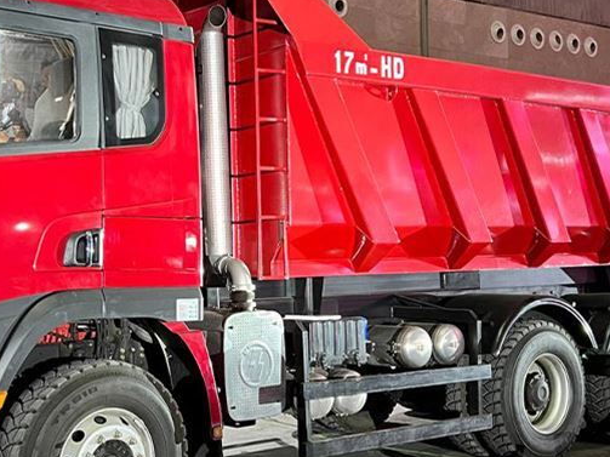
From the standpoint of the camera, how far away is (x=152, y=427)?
5.11 m

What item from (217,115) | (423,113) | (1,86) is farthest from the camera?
(423,113)

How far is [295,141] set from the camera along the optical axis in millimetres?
6238

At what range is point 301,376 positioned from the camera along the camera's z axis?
20.3 ft

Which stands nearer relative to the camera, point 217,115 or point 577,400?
point 217,115

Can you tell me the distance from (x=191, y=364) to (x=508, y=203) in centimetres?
341

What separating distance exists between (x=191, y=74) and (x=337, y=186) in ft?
4.78

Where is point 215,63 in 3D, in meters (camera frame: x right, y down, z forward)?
(-0.57, -1.05, 5.93)

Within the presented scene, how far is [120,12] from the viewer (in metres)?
5.23

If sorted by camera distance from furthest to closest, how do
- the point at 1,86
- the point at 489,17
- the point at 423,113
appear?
the point at 489,17 → the point at 423,113 → the point at 1,86

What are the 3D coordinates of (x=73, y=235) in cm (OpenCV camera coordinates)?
(-125, 4, 493)

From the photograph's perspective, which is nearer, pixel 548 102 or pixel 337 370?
pixel 337 370

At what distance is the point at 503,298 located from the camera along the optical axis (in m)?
7.67

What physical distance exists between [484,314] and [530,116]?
5.71 ft

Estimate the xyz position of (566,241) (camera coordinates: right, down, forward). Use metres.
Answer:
(2.20, 0.12, 8.18)

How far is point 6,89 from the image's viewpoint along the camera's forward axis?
186 inches

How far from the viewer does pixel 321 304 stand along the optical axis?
692 cm

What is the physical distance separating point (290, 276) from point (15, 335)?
6.87ft

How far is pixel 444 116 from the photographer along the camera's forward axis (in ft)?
23.8

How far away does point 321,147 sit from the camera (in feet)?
21.0

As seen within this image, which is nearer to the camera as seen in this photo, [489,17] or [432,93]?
[432,93]

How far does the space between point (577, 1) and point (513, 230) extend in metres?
12.0

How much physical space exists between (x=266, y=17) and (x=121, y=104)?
4.67 feet
